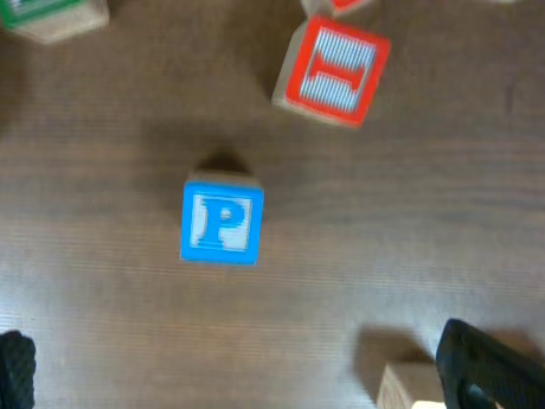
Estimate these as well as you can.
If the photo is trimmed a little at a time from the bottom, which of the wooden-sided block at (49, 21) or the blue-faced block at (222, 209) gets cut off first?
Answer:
the blue-faced block
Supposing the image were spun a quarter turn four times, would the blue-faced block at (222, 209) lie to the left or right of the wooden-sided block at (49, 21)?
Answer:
right
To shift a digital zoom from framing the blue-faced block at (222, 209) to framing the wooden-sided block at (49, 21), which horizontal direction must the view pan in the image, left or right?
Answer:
left
